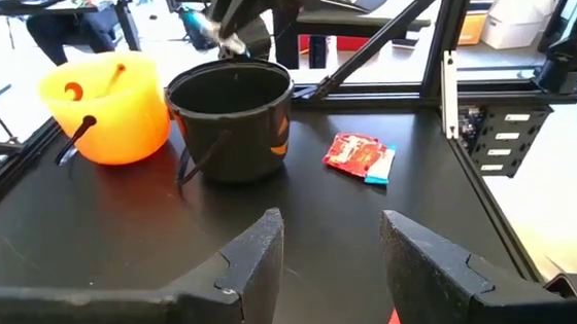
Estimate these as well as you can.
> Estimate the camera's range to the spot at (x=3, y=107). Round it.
243 cm
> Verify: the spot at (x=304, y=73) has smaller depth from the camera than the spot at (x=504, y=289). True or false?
false
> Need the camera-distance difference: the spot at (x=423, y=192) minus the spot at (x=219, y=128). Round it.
7 cm
